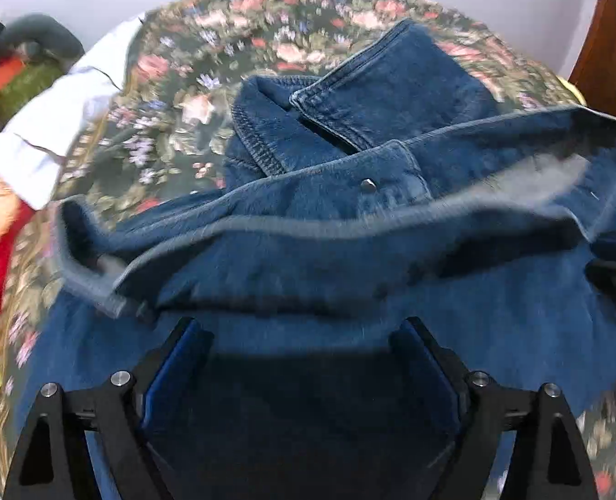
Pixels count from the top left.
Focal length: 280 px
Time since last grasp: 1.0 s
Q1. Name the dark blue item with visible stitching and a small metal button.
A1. A denim garment

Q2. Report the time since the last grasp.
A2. 1.0 s

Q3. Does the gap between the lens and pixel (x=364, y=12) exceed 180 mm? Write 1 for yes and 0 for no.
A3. 1

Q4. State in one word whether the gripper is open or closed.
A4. Open

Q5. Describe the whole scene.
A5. A rumpled dark blue denim garment lies on a floral-patterned fabric with pink and white flowers. Two black gripper fingers reach in from the bottom of the view. Part of a white cloth and some red and green areas can be seen at the left edge.

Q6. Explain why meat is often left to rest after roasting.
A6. Resting helps the meat hold on to its juices when it is sliced.

